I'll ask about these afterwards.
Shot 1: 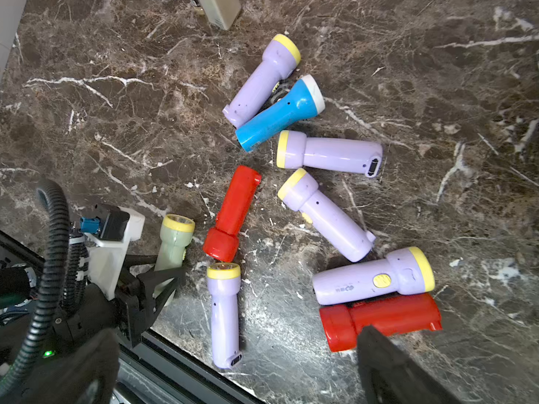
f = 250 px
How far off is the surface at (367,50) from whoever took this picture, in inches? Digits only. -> 13.6
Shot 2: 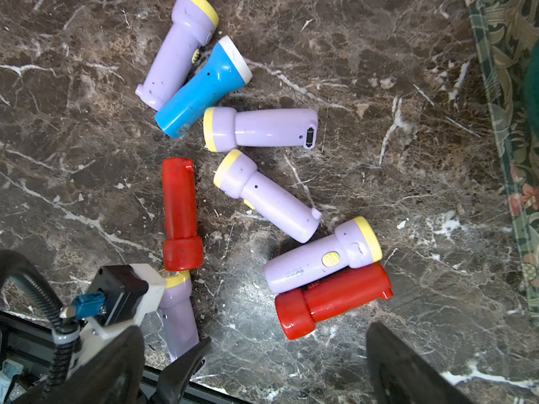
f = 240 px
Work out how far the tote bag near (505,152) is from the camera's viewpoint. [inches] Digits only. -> 10.2
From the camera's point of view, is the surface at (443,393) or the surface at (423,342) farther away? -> surface at (423,342)
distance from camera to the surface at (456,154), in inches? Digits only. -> 10.5
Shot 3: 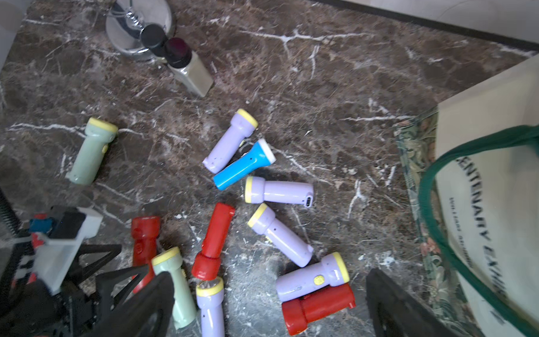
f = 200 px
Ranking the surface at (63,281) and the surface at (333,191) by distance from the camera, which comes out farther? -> surface at (333,191)
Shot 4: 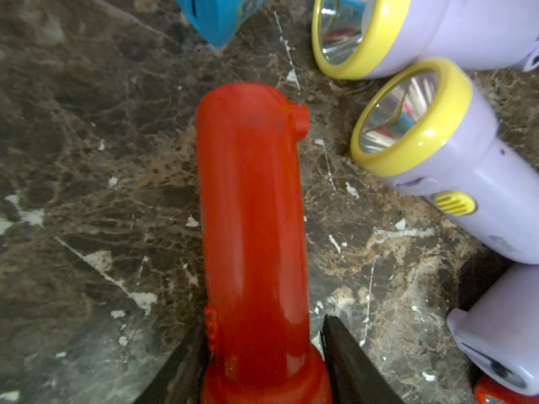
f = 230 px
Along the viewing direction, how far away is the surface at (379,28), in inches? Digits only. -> 3.0
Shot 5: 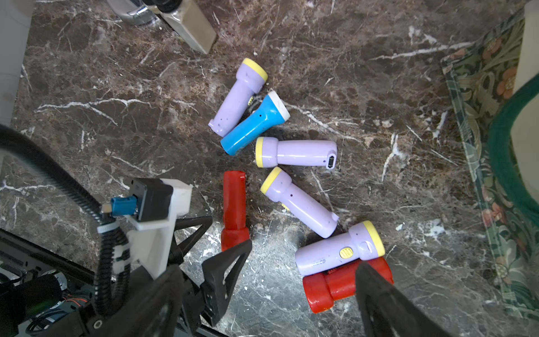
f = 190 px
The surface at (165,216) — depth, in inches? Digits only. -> 6.9
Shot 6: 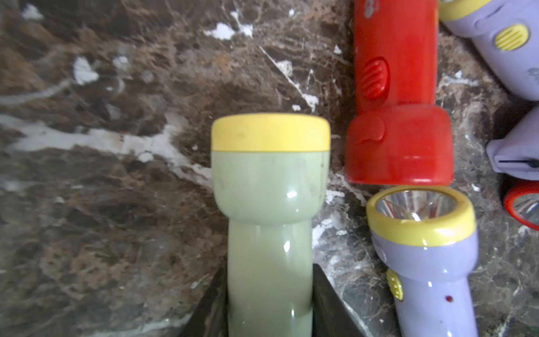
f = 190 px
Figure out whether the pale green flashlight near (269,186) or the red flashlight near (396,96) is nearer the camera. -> pale green flashlight
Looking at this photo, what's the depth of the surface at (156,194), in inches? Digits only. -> 3.5
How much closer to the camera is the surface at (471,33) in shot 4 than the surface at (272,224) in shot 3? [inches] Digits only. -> 9.6
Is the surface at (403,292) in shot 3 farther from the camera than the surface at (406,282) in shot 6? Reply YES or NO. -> NO
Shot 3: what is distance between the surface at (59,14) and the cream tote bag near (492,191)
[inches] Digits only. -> 32.4
